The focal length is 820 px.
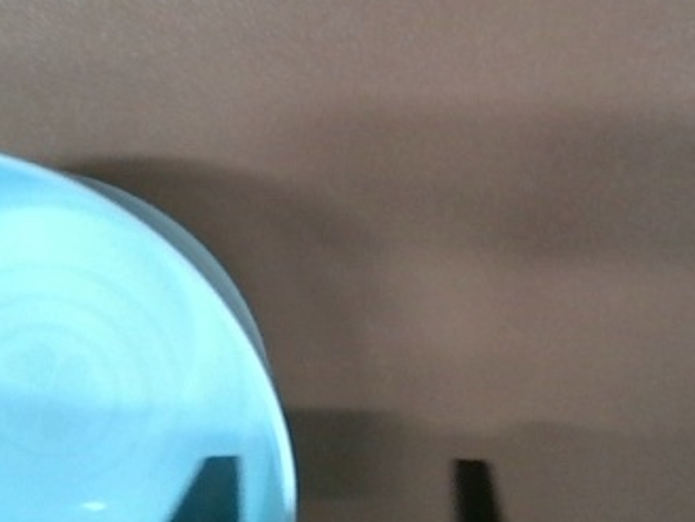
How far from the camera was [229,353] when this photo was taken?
17.4cm

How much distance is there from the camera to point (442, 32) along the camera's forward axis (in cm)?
16.3

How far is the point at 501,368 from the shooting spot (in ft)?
0.58

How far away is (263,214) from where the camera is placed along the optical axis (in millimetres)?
174

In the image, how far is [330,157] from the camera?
17.0 centimetres

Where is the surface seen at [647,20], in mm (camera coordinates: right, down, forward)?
(61, -49, 159)

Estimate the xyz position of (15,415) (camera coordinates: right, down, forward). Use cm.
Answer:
(-7.1, 3.3, 18.3)

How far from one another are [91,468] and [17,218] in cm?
5.7

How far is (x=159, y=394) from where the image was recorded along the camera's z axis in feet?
0.59

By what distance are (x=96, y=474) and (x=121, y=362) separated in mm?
27

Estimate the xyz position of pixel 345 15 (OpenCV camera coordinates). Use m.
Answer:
(0.000, -0.050, 0.163)

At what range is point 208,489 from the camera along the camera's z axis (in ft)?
0.49

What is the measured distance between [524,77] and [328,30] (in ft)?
0.14

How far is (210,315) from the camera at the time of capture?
6.80 inches

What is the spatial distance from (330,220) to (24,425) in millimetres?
80

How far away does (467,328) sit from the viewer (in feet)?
0.58

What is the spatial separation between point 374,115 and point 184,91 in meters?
0.04

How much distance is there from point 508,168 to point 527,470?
0.07 metres
